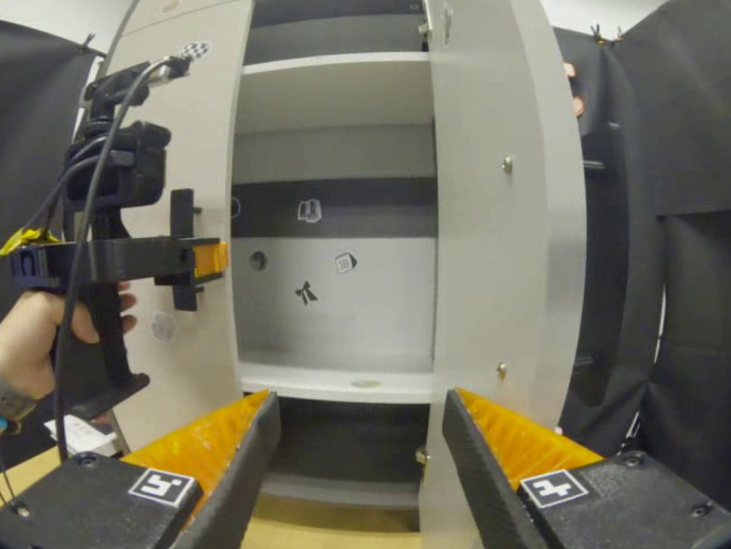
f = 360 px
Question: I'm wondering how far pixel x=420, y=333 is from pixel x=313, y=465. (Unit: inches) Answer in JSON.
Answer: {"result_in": 11.5}

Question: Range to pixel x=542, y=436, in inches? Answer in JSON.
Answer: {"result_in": 3.6}

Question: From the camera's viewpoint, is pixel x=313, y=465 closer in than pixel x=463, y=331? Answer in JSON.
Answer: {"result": false}

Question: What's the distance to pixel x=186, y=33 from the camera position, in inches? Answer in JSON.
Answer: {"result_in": 11.7}

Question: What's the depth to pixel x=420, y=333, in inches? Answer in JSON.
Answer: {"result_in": 21.4}

